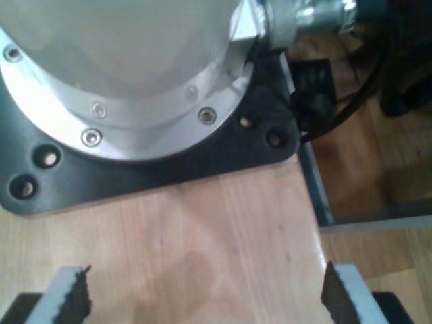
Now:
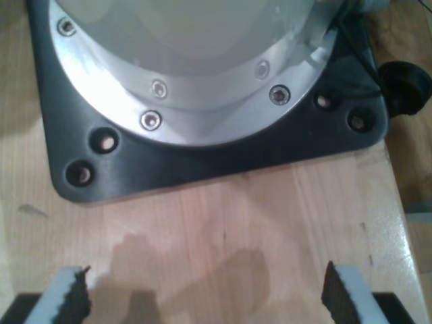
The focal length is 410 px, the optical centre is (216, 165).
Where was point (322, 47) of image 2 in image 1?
[242, 77]
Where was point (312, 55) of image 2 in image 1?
[233, 83]
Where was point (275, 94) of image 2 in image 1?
[203, 115]
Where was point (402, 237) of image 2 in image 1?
[314, 237]
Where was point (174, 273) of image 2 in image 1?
[114, 277]
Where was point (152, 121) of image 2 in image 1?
[92, 138]
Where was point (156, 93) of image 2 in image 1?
[97, 113]
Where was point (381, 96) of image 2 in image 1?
[293, 118]
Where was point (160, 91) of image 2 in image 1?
[101, 111]
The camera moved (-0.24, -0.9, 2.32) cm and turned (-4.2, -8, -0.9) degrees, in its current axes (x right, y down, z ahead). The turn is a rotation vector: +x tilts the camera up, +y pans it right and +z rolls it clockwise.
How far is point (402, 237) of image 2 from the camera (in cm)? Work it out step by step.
Same point in image 1: (314, 237)
Lens distortion: small
With the camera's turn undone = (314, 237) rotated by (4.2, 8, 0.9) degrees = (375, 211)
Disparity in x = 375 − 402 = -27 px
Pixels from centre = 375 − 216 = 159 px
Depth = (focal length × move right − pixels from centre × move ahead) / disparity = (410 × (-0.24) − 159 × 2.32) / (-27) = (-98.4 − 368.88) / (-27) = -467.28 / (-27) = 17.3 cm
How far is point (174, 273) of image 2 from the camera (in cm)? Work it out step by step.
Same point in image 1: (114, 277)
Lens distortion: small
With the camera's turn undone = (114, 277) rotated by (4.2, 8, 0.9) degrees = (173, 242)
Disparity in y = 242 − 273 = -31 px
Pixels from centre = 242 − 165 = 77 px
Depth = (focal length × move down − pixels from centre × move ahead) / disparity = (410 × (-0.9) − 77 × 2.32) / (-31) = (-369 − 178.64) / (-31) = -547.64 / (-31) = 17.7 cm
